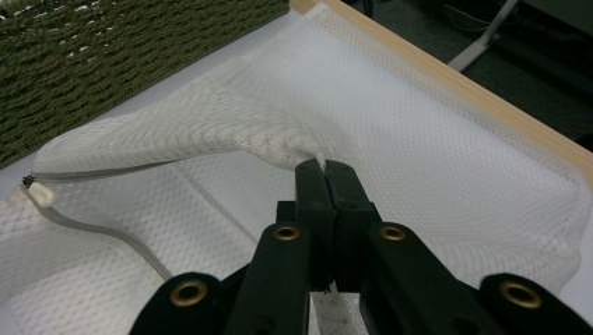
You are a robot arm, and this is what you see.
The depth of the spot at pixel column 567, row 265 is 10.0 in.
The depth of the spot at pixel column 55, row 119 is 10.6 in.
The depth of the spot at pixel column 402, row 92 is 13.9 in.
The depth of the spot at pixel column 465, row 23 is 65.1 in.
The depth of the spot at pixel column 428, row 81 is 14.6 in.
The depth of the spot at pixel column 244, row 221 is 10.0 in.
